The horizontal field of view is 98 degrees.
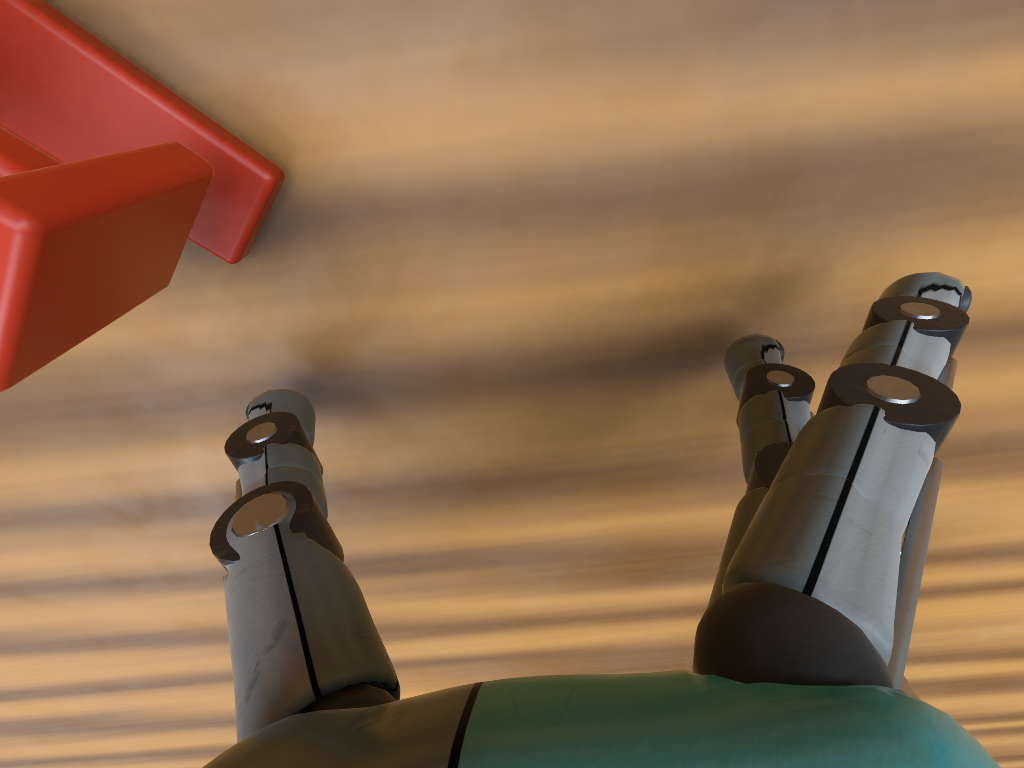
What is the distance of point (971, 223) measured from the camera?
11.5 centimetres

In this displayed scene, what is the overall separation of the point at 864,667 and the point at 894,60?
120 millimetres

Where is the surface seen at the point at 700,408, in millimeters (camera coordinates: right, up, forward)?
(62, -8, 147)

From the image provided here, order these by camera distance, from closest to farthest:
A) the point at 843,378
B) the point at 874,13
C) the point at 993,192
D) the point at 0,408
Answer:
the point at 843,378 → the point at 874,13 → the point at 993,192 → the point at 0,408

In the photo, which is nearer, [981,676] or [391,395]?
[391,395]

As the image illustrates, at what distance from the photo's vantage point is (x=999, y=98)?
0.099m

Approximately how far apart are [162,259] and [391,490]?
4.13 inches

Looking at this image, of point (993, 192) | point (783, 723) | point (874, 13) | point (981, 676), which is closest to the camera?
point (783, 723)

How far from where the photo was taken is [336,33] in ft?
0.293

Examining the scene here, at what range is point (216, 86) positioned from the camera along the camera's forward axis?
0.307 feet

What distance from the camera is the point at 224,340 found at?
5.01 inches

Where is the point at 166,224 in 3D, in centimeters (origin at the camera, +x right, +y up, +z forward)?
(-5.8, 2.7, 7.5)

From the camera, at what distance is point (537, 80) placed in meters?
0.095

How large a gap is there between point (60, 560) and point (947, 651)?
0.441m

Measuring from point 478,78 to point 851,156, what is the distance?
8.8cm

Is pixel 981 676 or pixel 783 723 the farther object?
pixel 981 676

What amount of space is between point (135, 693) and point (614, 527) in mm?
287

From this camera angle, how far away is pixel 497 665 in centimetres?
24.5

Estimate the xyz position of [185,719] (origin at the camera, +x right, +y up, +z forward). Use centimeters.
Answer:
(-19.9, -20.5, 27.3)

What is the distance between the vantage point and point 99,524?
0.170 m

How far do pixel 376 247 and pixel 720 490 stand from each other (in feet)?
0.483

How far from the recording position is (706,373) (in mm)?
139

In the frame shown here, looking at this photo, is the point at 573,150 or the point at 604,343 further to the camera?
the point at 604,343
